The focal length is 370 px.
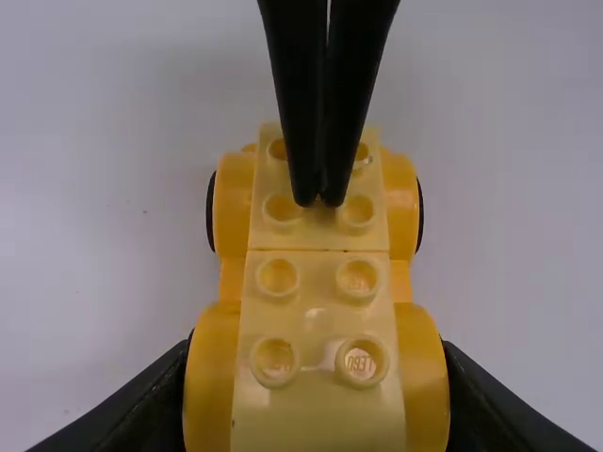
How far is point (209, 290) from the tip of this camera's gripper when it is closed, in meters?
0.042

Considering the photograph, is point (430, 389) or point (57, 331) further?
point (57, 331)

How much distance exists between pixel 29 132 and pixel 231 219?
0.113m

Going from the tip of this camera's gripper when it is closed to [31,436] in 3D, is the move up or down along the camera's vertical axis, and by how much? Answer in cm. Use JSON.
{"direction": "down", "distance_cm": 2.1}

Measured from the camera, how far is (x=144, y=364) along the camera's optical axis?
10.6 cm

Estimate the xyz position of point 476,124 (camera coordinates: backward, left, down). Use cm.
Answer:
(-15.5, -7.1, -4.4)

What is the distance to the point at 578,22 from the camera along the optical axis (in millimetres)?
193

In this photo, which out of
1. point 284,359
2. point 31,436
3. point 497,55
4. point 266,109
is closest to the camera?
point 284,359

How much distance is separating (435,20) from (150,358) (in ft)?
0.665

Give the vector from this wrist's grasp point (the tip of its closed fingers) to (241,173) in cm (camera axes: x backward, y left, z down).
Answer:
(-0.2, 1.8, -4.9)

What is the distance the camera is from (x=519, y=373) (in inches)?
4.23

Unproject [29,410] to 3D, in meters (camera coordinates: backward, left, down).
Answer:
(-0.100, 0.077, 0.049)

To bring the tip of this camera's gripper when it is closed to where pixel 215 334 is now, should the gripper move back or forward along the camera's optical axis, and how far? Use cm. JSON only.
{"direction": "back", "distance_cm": 1.9}

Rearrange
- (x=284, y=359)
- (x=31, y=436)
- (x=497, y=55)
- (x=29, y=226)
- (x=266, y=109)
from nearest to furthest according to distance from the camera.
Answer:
(x=284, y=359)
(x=31, y=436)
(x=29, y=226)
(x=266, y=109)
(x=497, y=55)

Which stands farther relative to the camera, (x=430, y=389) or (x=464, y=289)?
(x=464, y=289)

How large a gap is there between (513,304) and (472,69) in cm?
11.5

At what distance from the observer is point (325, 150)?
0.070 meters

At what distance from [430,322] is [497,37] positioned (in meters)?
0.169

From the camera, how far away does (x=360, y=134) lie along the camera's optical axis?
6.9 cm

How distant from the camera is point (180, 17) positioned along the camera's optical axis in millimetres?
186

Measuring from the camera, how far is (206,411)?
69 mm

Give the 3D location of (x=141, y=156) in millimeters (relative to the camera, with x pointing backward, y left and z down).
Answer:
(-143, 65, -28)

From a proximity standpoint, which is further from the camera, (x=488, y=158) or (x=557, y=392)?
(x=488, y=158)

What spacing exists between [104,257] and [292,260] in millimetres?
79

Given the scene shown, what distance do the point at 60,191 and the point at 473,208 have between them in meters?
0.152

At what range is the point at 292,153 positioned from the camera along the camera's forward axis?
7.0 cm

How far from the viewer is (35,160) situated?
0.141 metres
